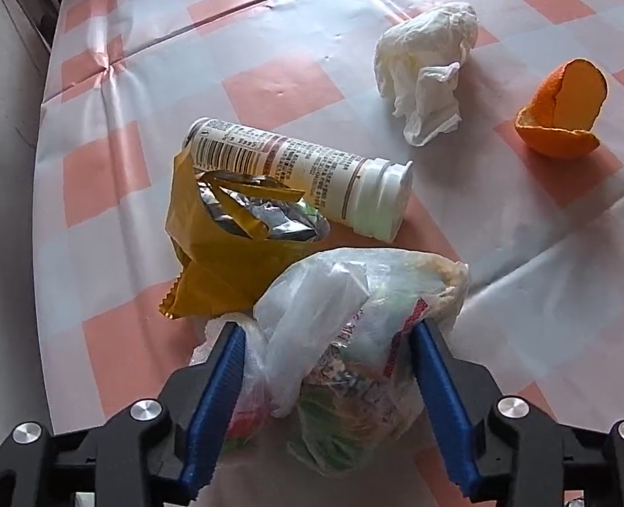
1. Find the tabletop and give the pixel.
(535,204)
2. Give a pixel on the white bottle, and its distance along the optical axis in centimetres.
(303,170), 16.2 centimeters
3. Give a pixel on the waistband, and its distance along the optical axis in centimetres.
No waistband in view, so I can't say.
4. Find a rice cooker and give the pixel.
The camera can't see the rice cooker from here.
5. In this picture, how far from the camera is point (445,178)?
Seen from the camera, point (445,178) lies at a depth of 18.5 centimeters.
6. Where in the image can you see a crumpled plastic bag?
(357,340)
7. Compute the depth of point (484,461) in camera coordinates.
Relative to the camera, point (484,461) sits at a depth of 6.6 centimeters.
